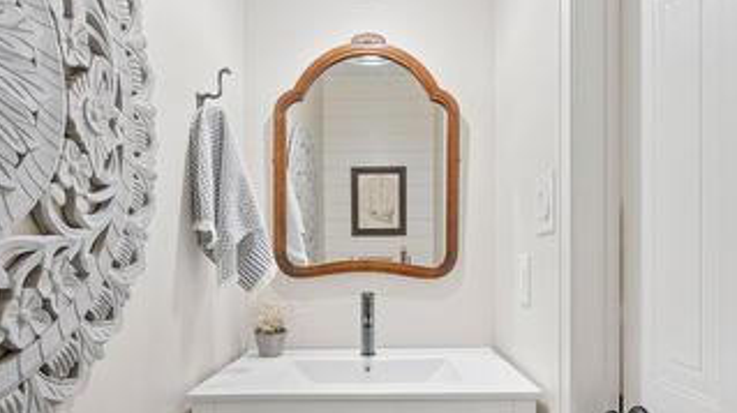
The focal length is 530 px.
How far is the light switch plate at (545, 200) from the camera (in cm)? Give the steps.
Endpoints: (546, 171), (545, 236)
Actual size ≈ 14.4 cm
Apparent size = √((546 − 545)² + (236 − 171)²) = 65 px
Distance from the camera = focal length × actual size / apparent size = 530 × 14.4 / 65 = 117.4 cm
